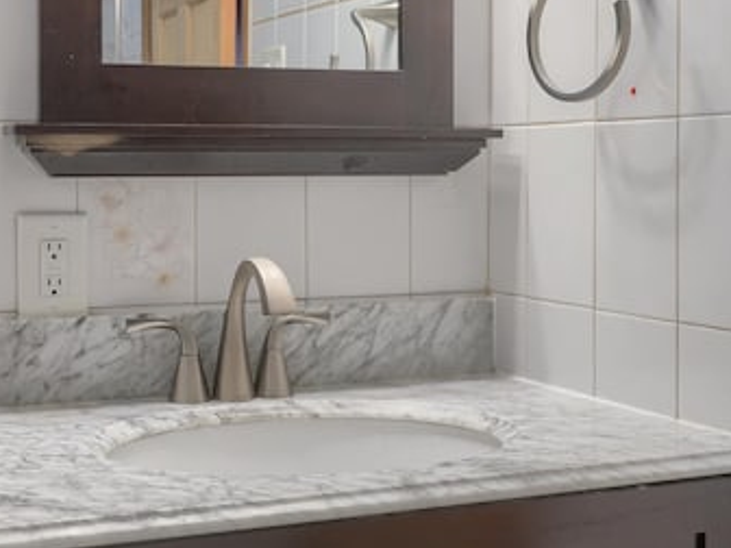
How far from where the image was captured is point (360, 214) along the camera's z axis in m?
1.80

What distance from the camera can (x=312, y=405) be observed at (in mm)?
1611

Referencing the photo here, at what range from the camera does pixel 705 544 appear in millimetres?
1356

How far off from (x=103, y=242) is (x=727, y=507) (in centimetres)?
83

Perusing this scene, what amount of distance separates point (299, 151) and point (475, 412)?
1.35ft

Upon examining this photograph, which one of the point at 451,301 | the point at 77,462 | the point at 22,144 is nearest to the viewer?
the point at 77,462

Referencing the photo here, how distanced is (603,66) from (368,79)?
32 cm

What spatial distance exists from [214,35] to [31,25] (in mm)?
237

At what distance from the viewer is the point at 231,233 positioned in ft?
5.63

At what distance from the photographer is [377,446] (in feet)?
5.22

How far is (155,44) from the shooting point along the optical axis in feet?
5.22

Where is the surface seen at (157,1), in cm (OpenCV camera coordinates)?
(-27, -35, 159)

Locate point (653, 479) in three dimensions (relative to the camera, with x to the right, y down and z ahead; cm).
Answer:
(29, 21, 131)

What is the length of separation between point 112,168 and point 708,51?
0.75 m

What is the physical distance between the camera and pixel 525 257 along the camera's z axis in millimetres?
1801

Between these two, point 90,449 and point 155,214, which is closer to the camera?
point 90,449

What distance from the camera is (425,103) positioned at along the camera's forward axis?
5.78ft

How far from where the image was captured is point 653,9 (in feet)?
4.99

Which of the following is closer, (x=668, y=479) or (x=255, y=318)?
(x=668, y=479)

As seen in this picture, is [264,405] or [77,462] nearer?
[77,462]

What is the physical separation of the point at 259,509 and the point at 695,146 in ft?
2.24

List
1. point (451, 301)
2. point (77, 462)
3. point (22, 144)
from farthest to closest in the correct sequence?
point (451, 301) > point (22, 144) > point (77, 462)

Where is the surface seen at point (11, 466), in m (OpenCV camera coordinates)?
(-0.36, 0.20, 1.26)
